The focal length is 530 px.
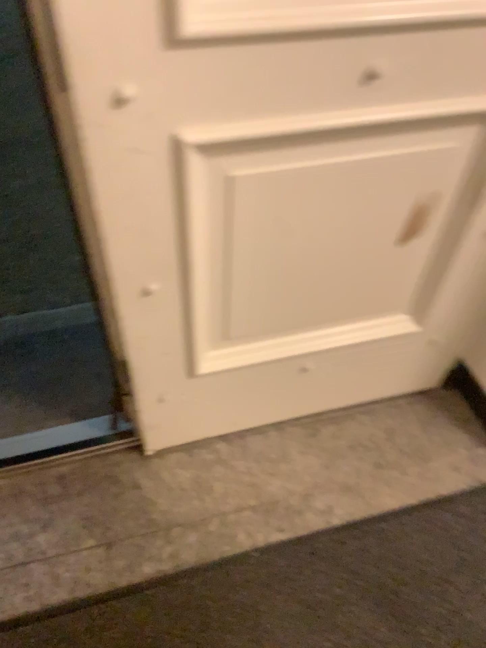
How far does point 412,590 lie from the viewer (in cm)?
120

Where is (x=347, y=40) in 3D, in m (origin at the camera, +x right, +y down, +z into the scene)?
(0.14, -0.38, 0.72)

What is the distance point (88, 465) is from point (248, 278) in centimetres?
70

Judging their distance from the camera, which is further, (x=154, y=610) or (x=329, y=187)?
(x=154, y=610)

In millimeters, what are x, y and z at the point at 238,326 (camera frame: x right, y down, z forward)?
(-9, 20, 1139)

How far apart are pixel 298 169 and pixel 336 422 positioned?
0.84 meters

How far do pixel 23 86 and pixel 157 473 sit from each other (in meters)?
2.67

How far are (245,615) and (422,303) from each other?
80cm

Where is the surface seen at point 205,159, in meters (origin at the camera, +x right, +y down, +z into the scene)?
(-0.06, -0.24, 0.81)

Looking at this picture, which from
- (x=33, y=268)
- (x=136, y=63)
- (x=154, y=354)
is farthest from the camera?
(x=33, y=268)

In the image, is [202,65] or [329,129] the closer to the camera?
[202,65]

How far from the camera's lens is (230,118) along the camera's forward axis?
76cm

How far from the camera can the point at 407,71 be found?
2.57ft

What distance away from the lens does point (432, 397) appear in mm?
1564

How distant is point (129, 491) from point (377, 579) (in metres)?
0.63

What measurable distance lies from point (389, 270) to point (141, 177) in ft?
1.96

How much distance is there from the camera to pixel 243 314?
1110 mm

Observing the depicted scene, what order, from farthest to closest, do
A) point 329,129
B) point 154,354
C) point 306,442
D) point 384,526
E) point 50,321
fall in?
point 50,321, point 306,442, point 384,526, point 154,354, point 329,129

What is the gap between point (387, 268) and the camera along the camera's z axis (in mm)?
1134

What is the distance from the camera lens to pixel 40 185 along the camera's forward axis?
2439mm

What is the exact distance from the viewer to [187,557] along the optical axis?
1234 millimetres

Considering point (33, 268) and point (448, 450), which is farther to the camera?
point (33, 268)

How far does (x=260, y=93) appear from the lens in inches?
29.3
